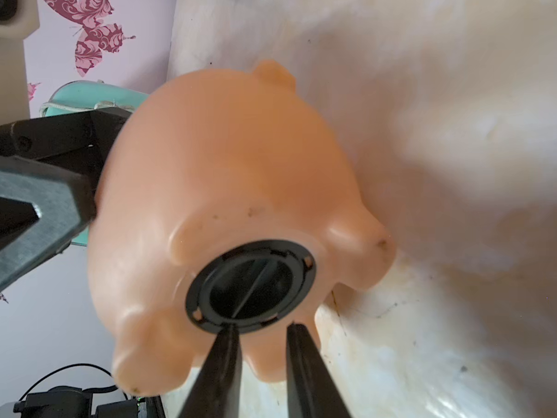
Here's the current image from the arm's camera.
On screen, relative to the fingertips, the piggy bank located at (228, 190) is higher.
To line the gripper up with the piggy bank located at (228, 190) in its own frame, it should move 0.009 meters to the left and 0.046 meters up.
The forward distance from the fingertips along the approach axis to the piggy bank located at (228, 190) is 0.008 meters.
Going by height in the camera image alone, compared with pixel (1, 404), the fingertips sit higher.
